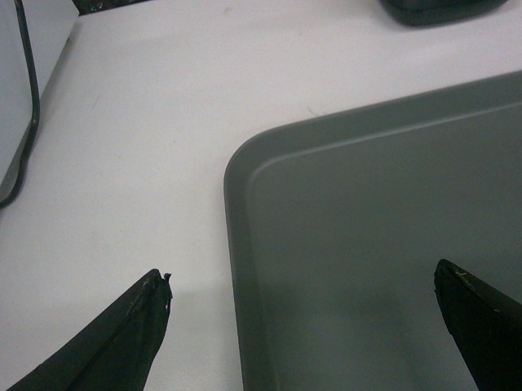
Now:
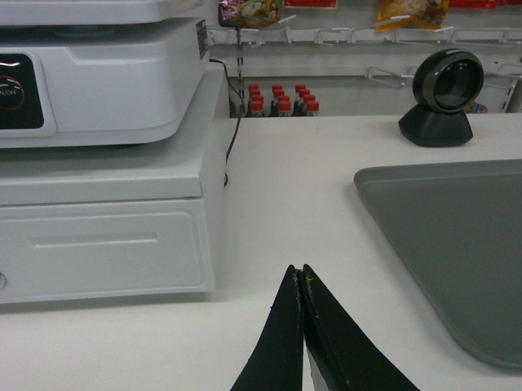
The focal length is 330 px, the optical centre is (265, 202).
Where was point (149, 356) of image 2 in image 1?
out of view
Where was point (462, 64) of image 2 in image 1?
out of view
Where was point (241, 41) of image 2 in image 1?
out of view
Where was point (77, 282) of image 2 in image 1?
out of view
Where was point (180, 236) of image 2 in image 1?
out of view
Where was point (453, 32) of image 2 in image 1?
out of view
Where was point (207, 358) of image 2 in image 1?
out of view
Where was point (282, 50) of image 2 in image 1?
out of view
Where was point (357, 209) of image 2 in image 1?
[231, 240]
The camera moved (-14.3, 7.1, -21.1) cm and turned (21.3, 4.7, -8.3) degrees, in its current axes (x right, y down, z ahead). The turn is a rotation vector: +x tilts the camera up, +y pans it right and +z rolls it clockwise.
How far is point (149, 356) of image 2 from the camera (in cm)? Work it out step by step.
In image 1: out of view, so can't triangulate
Depth ≈ 21.5 cm
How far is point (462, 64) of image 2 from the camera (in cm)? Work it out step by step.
In image 1: out of view, so can't triangulate
Depth ≈ 48.3 cm
